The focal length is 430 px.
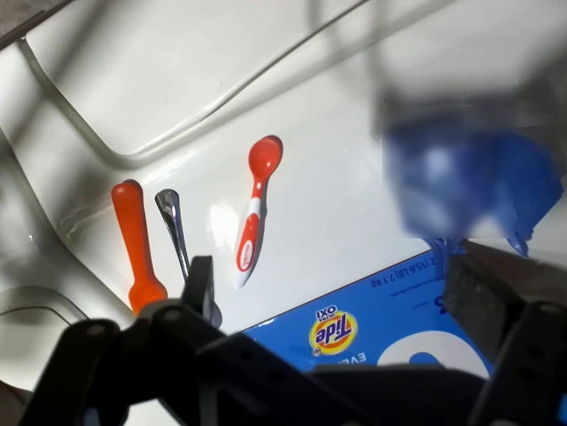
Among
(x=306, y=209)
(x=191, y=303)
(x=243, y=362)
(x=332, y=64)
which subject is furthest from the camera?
(x=306, y=209)

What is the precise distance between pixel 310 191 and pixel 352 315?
137 mm

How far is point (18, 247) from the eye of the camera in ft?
1.25

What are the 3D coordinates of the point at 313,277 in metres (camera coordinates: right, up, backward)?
(0.029, -0.065, -0.439)

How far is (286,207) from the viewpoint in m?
0.39

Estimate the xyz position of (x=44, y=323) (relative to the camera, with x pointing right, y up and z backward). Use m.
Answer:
(-0.238, -0.110, -0.414)

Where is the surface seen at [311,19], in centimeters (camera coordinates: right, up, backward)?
(2.0, 14.2, -32.2)

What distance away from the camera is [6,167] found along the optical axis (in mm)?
373

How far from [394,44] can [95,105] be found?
245 millimetres

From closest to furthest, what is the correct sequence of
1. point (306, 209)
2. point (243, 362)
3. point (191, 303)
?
point (243, 362)
point (191, 303)
point (306, 209)

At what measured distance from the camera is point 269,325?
45.7 cm

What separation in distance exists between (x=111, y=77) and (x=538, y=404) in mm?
358

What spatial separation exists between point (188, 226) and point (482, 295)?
0.957 ft

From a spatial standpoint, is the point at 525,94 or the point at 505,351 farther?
the point at 525,94

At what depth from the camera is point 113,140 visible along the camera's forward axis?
361 millimetres

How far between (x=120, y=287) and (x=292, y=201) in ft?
0.63

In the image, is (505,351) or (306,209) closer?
(505,351)

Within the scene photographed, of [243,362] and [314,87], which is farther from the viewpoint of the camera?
[314,87]

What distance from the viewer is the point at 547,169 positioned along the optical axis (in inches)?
13.63

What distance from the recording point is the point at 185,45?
1.095 feet

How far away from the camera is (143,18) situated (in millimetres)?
332

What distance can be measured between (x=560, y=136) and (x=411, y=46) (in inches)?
6.33

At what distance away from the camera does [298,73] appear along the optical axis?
13.20 inches
